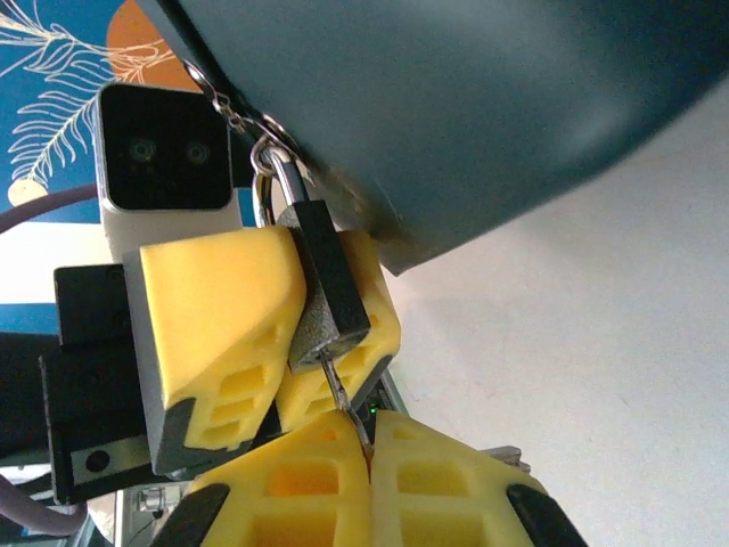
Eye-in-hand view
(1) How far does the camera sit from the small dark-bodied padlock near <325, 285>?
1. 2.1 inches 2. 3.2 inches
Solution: 2. 3.2 inches
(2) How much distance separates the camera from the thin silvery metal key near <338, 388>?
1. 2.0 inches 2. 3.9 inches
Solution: 2. 3.9 inches
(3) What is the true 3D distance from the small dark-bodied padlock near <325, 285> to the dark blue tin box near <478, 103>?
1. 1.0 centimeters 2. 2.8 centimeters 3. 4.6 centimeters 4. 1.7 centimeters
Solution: 3. 4.6 centimeters
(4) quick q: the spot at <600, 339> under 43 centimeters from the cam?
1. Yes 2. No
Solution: 1. Yes
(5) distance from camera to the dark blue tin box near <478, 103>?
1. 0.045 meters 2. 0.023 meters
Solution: 1. 0.045 meters
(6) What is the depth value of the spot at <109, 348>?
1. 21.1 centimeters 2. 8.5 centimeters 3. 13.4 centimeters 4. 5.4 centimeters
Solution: 3. 13.4 centimeters
